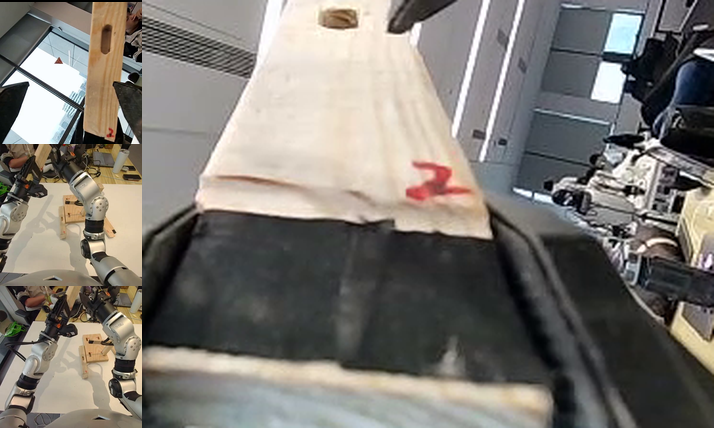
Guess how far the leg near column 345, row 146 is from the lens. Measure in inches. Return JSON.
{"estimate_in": 3.6}

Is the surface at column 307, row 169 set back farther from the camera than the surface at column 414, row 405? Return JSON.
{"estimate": true}

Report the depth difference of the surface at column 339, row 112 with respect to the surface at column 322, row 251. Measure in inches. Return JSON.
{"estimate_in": 1.0}

